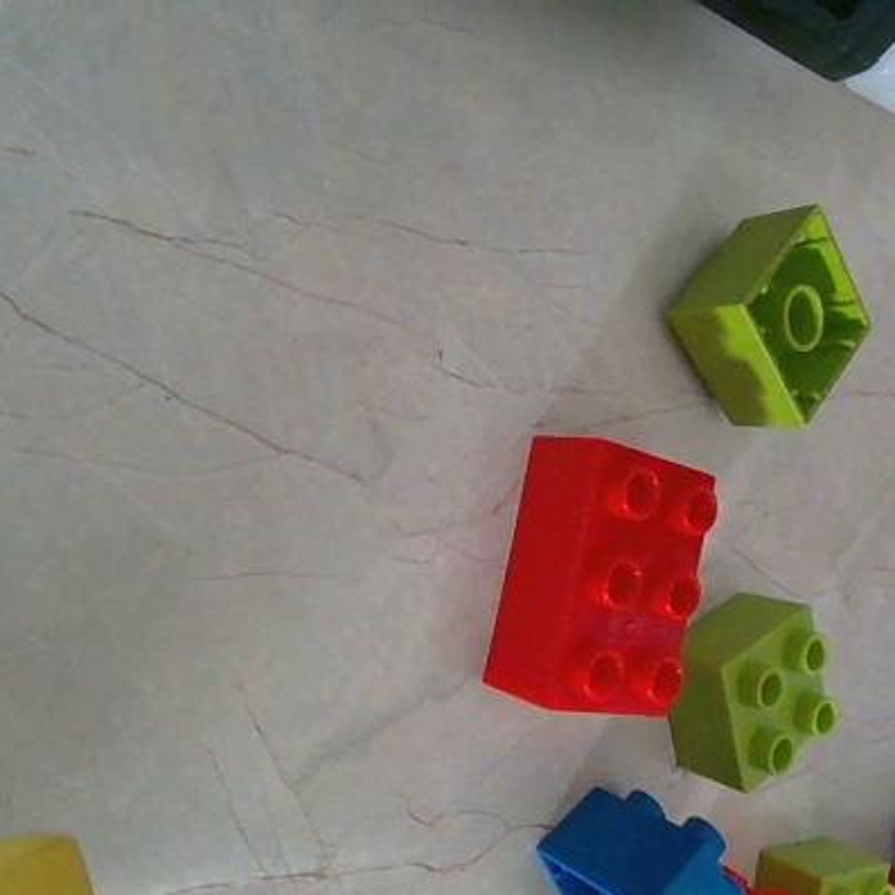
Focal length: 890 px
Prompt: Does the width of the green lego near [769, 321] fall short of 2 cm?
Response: No.

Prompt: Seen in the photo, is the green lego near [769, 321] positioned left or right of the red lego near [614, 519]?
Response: right

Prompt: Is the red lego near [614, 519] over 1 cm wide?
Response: Yes.

